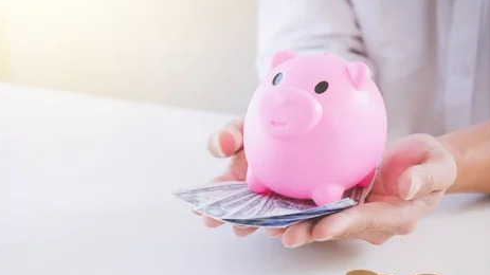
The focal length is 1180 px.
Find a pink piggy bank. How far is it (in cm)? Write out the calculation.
Position in the image: (314, 128)
Endpoints: (279, 194), (348, 62)
Apparent size = sqrt((348 - 279)**2 + (194 - 62)**2) = 149 px
Actual size ~ 10.5 cm
Depth = focal length * actual size / apparent size = 1180 * 10.5 / 149 = 83.2 cm
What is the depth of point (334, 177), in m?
0.838
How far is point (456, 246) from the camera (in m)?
0.871
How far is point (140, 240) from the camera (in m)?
0.884
